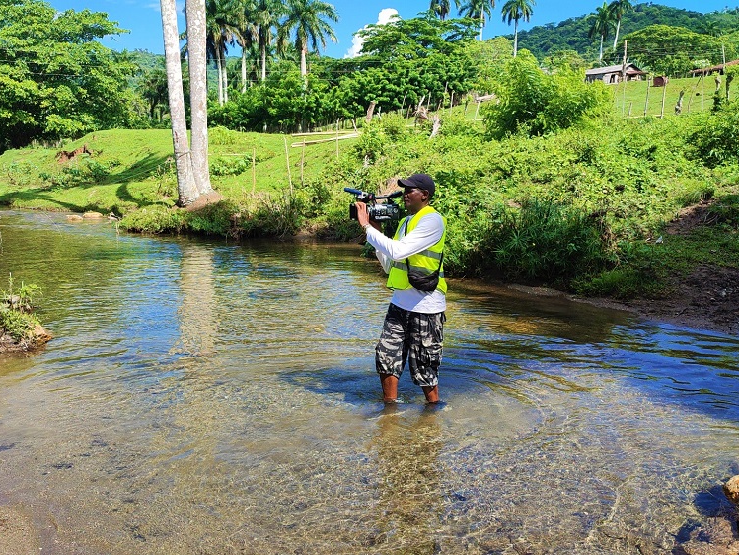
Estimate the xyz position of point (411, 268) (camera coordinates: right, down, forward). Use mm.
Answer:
(356, -79, 5668)

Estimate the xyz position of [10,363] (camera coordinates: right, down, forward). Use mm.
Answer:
(-4008, 964, 7303)

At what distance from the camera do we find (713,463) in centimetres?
520

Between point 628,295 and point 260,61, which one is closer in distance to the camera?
point 628,295

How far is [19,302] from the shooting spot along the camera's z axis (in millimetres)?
8600

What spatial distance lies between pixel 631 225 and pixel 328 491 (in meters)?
9.55

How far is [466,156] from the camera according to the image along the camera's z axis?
61.7 feet

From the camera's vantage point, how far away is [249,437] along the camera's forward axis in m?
5.54

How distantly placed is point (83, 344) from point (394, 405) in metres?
4.33

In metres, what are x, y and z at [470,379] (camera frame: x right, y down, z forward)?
(1.07, 1.09, 7.20)

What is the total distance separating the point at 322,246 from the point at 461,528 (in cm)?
1429

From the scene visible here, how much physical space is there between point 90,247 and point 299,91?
32358mm

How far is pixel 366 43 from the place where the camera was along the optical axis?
55.6 metres

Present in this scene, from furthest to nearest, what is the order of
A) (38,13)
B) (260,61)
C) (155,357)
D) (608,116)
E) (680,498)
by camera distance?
(260,61), (38,13), (608,116), (155,357), (680,498)

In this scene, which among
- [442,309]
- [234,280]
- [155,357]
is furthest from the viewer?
[234,280]

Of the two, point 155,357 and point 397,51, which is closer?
point 155,357

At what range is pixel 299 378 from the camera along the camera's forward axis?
23.4 feet

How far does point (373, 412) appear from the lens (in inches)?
242

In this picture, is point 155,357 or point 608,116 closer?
point 155,357

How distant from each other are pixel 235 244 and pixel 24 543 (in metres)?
15.5

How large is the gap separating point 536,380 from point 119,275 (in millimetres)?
9396

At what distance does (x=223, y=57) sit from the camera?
59.6 meters

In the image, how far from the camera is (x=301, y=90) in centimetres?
4725
